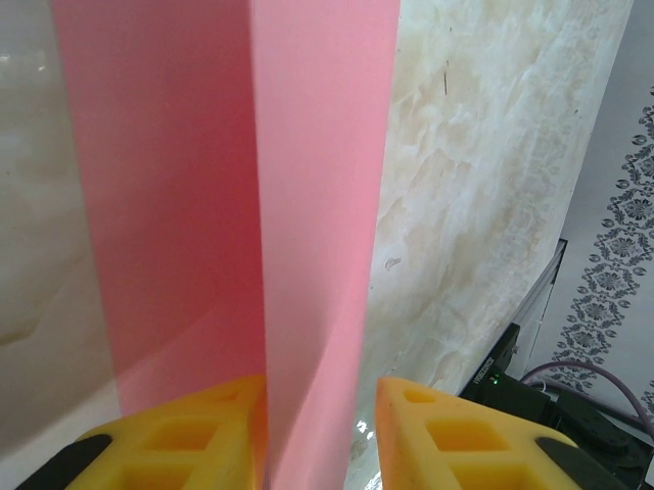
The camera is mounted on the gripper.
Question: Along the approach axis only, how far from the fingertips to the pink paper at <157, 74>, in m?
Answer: 0.013 m

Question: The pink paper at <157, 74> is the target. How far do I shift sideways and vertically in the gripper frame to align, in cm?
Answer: left by 3.2 cm and up by 6.8 cm

